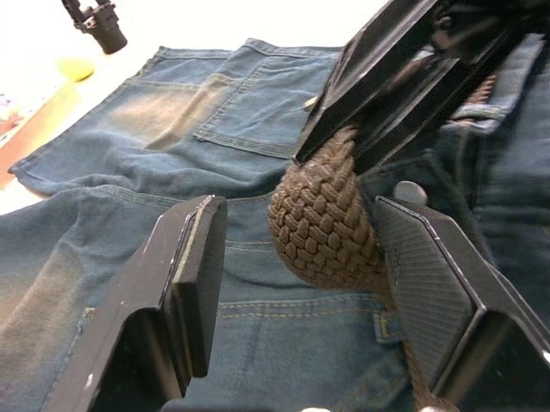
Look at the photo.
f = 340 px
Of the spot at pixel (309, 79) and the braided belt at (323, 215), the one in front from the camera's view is the braided belt at (323, 215).
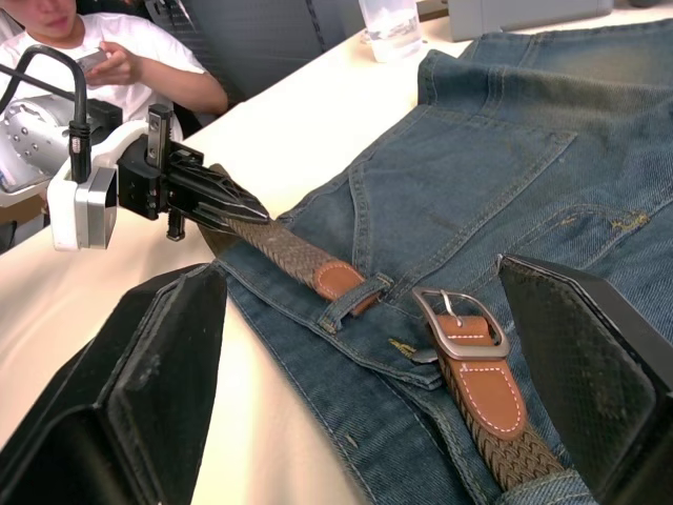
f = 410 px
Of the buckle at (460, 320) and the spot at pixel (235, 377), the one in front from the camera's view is the buckle at (460, 320).
